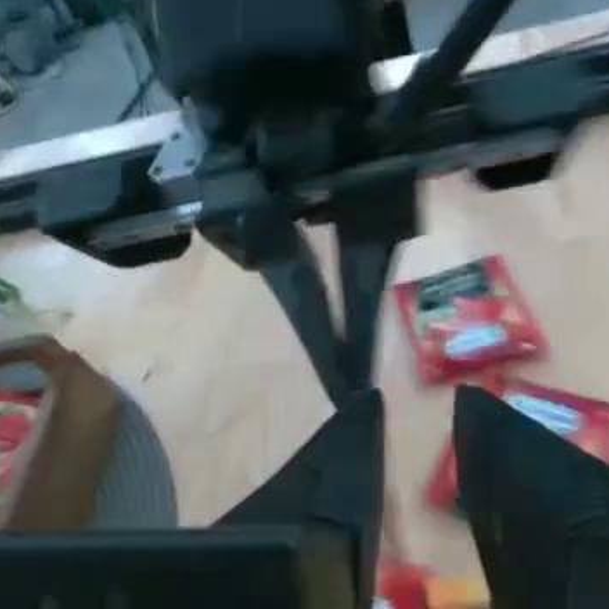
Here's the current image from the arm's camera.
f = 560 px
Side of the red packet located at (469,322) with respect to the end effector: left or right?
Right!
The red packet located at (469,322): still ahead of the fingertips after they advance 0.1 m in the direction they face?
yes
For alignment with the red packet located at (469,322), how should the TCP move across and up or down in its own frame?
Right 0.047 m; down 0.056 m
